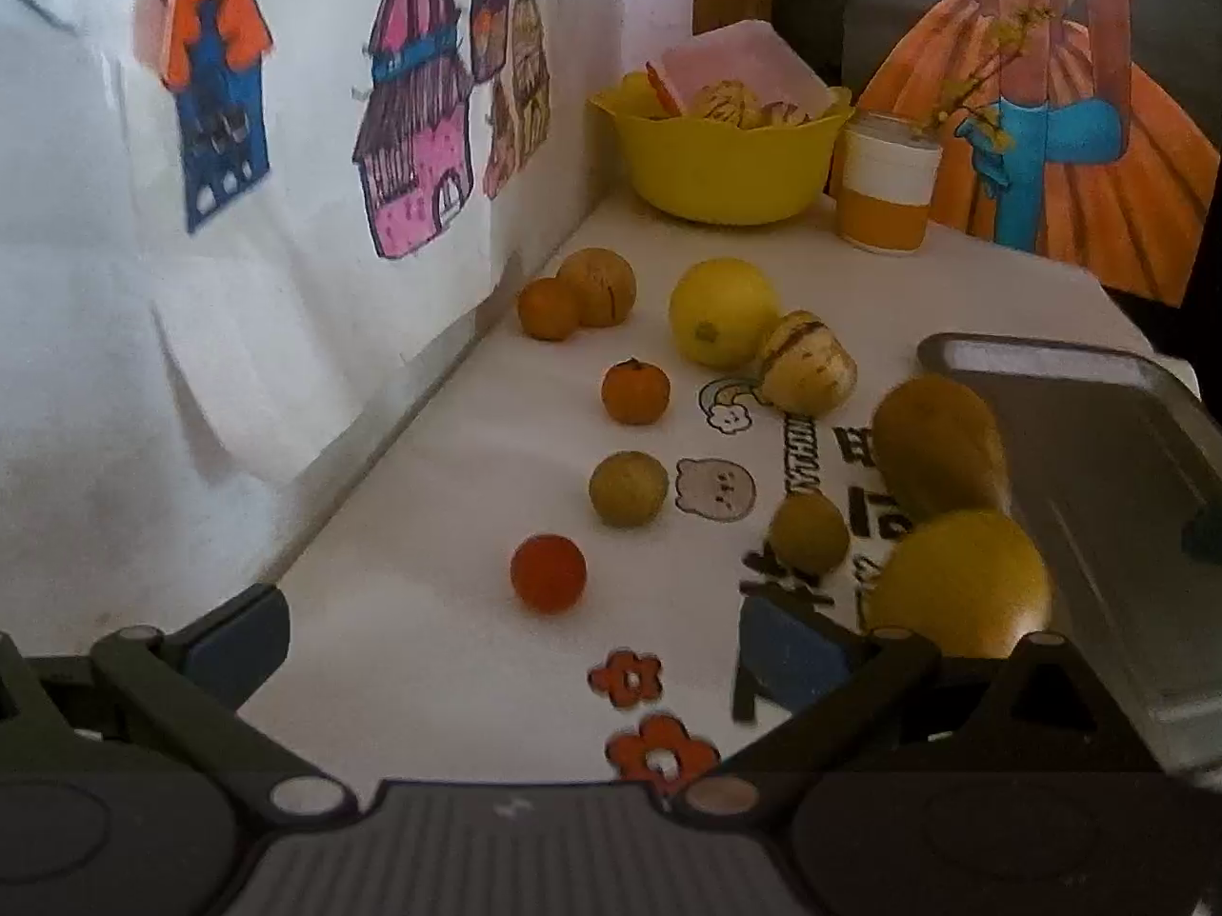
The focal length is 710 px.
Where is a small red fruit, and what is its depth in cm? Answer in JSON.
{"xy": [547, 572], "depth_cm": 21.1}
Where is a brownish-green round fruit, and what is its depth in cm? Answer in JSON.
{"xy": [627, 487], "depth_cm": 24.2}
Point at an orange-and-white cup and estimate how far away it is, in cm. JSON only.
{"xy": [887, 193], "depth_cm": 47.4}
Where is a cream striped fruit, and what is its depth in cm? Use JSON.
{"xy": [805, 364], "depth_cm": 28.7}
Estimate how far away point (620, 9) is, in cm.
58.5
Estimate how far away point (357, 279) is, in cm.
23.7
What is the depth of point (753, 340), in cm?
31.9
